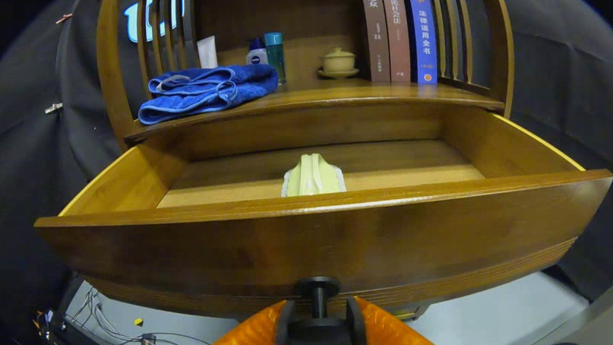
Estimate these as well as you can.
Question: If you stretched a string from the drawer located at [324, 236] straight to the blue towel located at [208, 90], how long would it be in cm? Reply in plain English.
Answer: Going straight from the drawer located at [324, 236] to the blue towel located at [208, 90] covers 27.9 cm.

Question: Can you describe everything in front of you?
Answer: You are facing a brown wooden piece of furniture with an open drawer that holds a pale yellow-green item. On the shelf above it are a folded blue cloth, a few toiletry containers, a small lidded pot and some upright books. Dark fabric hangs on both sides, and orange gripper fingers show at the bottom edge.

Question: The black knob located at [317, 291] and the folded pale yellow-green cloth located at [312, 176]: distance in cm? Reply in plain English.
Answer: Measured point to point, the black knob located at [317, 291] and the folded pale yellow-green cloth located at [312, 176] are 15.5 cm apart.

Question: How far away from the viewer does the spot at [330, 240] sit in cm? Reply in plain English.
Answer: Relative to the camera, the spot at [330, 240] sits at a depth of 11.9 cm.

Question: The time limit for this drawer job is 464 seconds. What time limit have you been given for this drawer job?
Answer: The time limit is 464 seconds.

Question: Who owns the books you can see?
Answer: Can't tell from the photo.

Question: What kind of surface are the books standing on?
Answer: They are standing on a brown wooden shelf.

